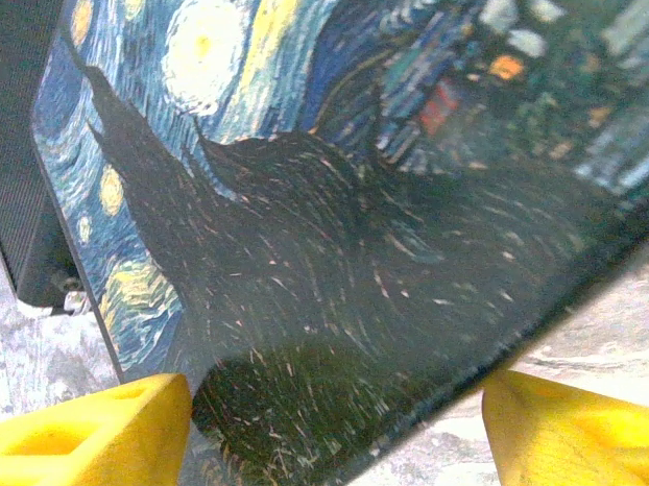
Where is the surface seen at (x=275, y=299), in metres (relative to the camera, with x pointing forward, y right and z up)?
(0.084, -0.010, -0.012)

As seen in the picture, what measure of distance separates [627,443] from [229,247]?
0.266ft

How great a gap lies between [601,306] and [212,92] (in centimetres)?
12.2

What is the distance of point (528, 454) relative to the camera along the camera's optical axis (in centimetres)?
6.9

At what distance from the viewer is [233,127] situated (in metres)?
0.091

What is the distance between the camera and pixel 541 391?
0.076 m

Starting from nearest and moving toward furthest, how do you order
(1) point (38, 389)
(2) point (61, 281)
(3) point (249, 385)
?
(3) point (249, 385) → (2) point (61, 281) → (1) point (38, 389)

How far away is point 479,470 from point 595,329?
0.199ft

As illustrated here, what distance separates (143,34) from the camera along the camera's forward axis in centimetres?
11.5

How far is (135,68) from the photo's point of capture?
0.385 ft

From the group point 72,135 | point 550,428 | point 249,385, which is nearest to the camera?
point 550,428

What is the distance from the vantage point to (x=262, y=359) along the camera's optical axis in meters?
0.086

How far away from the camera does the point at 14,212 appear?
23.4 cm

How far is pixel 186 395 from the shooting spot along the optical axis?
0.310 feet

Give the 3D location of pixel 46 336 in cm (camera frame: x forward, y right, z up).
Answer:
(36.4, -25.1, -8.4)

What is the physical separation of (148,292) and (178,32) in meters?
0.069

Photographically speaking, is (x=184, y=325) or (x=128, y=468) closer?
(x=128, y=468)

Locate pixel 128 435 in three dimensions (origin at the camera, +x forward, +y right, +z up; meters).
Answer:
(0.071, -0.034, -0.034)

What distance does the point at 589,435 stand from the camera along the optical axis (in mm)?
67

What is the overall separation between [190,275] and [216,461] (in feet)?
0.145

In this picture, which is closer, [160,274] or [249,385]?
[249,385]

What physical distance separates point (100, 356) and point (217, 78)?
276 millimetres

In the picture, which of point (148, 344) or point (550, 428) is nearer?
point (550, 428)
